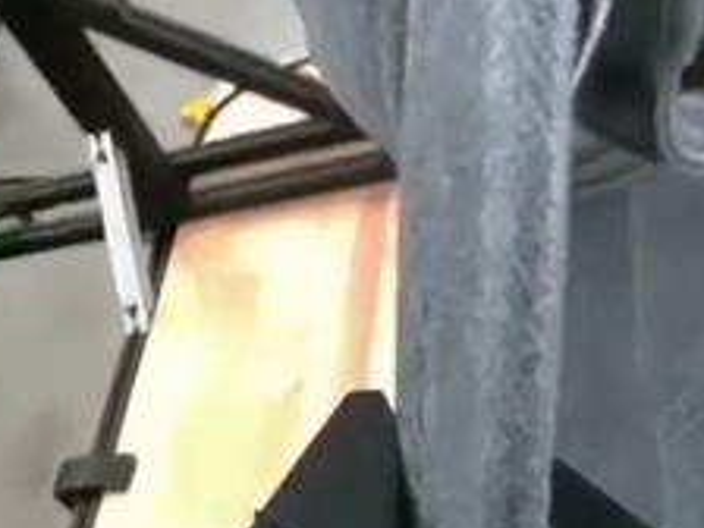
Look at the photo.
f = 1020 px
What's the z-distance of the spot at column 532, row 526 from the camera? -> 72 mm
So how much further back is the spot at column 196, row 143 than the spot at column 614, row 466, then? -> 696 mm
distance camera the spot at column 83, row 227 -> 872 mm
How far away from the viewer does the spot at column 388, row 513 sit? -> 76 mm
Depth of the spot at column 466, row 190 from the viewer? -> 75 mm
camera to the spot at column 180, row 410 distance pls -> 706 mm
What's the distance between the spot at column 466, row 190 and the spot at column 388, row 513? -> 25 mm
